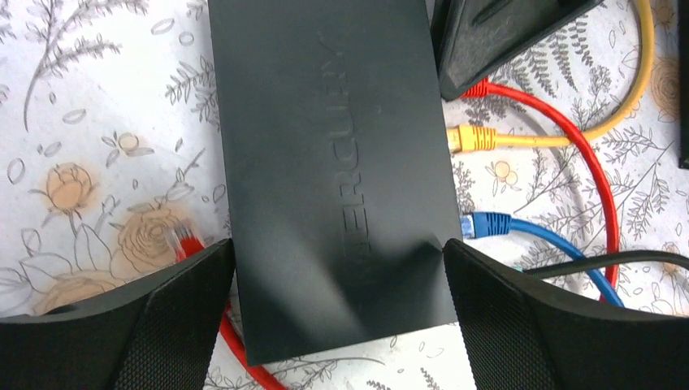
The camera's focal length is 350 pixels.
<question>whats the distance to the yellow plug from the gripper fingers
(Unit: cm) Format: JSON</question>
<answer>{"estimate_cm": 8.6}</answer>
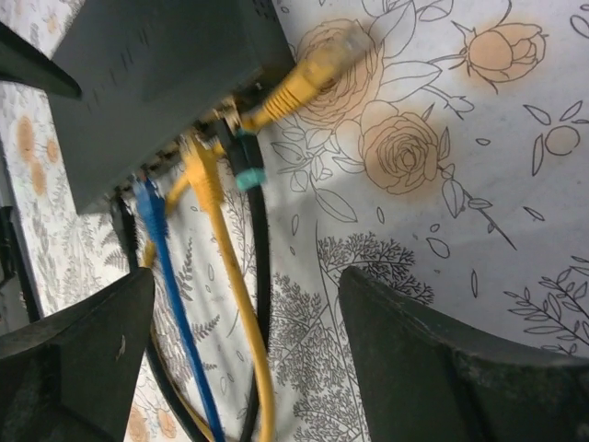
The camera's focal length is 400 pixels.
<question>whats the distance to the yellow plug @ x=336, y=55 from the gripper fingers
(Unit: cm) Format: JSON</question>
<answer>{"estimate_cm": 8.4}</answer>
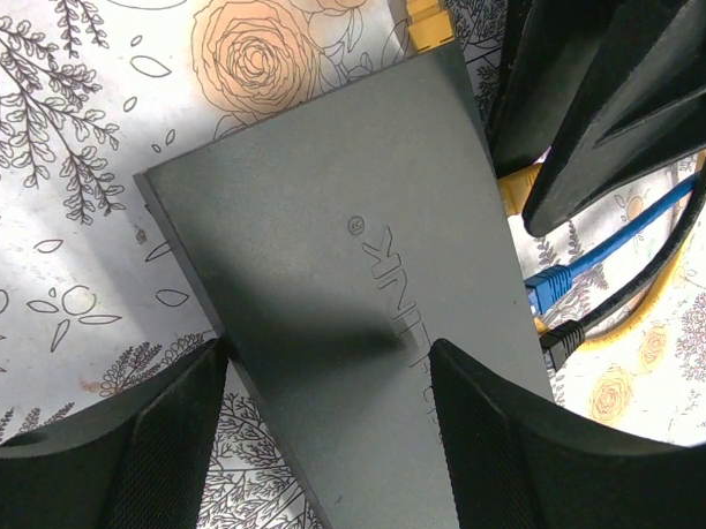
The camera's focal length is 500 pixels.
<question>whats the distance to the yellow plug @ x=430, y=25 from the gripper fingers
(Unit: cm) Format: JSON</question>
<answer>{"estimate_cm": 10.5}</answer>
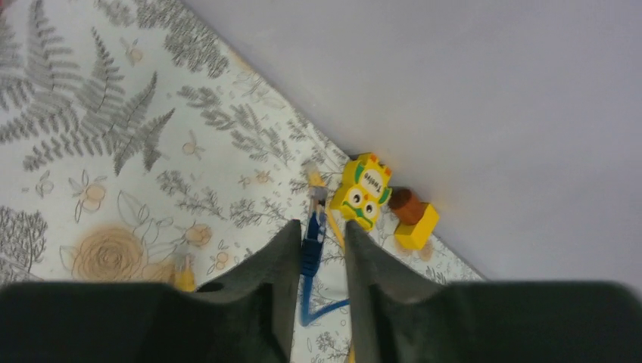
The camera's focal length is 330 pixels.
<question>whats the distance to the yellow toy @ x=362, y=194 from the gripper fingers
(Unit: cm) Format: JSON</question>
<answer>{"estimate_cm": 17.8}</answer>
